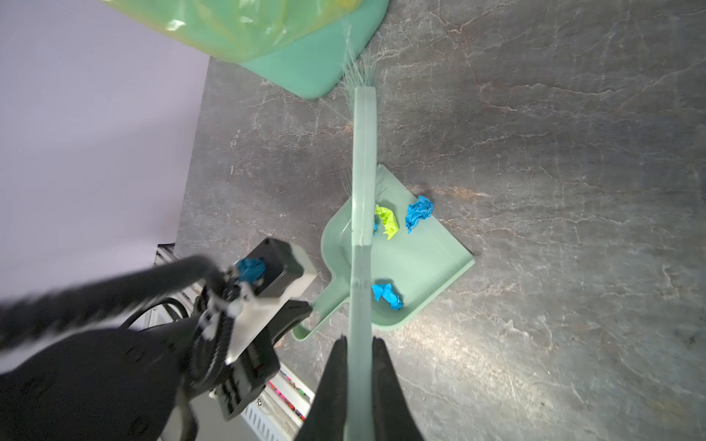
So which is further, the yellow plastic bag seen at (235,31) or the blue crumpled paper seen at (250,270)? The yellow plastic bag, I'd say.
